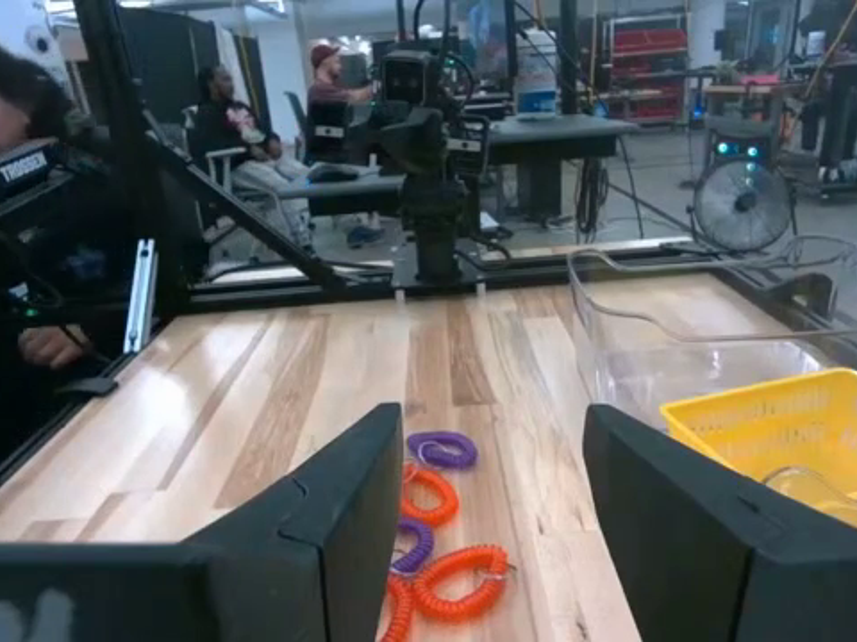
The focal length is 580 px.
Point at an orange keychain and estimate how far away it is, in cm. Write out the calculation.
Location: (486, 559)
Endpoints: (413, 584), (504, 584)
Apparent size = 504 − 413 = 91 px
Physical size ≈ 5.2 cm
Distance = focal length × physical size ÷ apparent size = 580 × 5.2 ÷ 91 = 33.1 cm
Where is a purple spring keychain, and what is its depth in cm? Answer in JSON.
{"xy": [411, 560], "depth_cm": 34.7}
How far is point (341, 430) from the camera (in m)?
0.50
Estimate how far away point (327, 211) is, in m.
1.29
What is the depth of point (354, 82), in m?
0.59
